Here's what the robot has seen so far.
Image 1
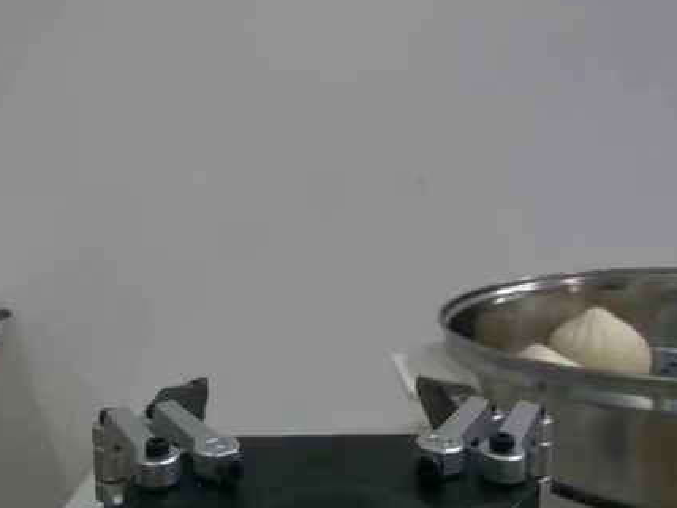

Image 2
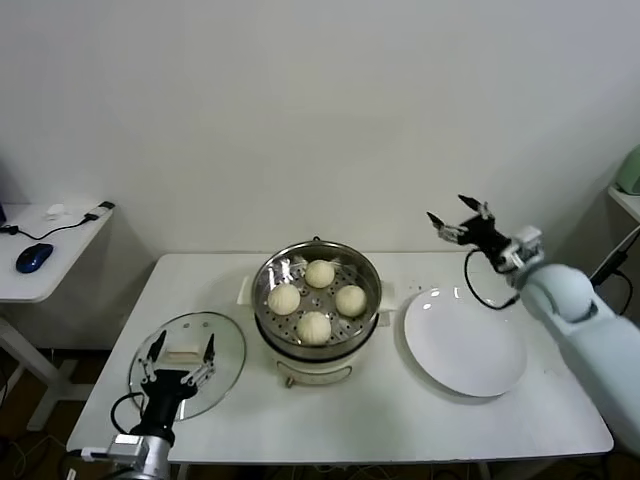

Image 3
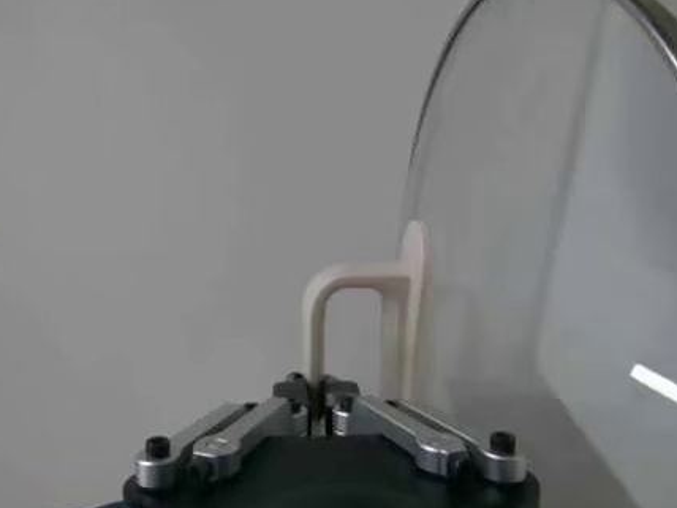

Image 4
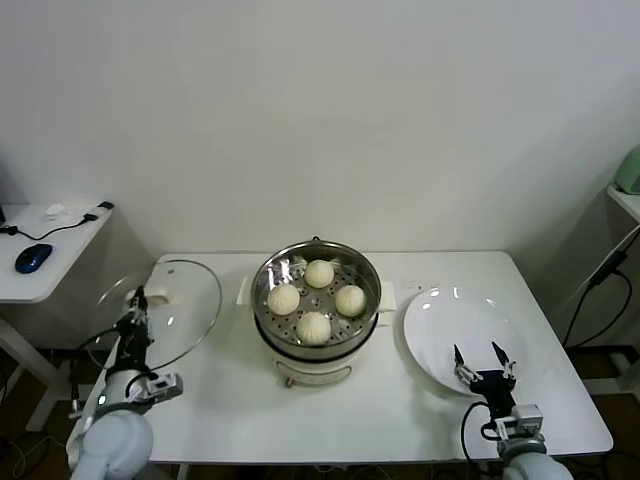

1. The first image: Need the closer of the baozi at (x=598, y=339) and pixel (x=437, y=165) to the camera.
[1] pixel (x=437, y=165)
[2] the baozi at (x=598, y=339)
2
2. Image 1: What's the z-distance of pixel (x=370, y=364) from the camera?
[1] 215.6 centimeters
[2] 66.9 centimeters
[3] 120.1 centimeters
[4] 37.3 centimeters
2
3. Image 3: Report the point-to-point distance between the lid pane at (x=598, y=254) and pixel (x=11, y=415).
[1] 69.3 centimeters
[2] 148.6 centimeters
1
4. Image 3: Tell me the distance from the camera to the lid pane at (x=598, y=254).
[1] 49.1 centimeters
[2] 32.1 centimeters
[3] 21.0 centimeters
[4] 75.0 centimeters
1
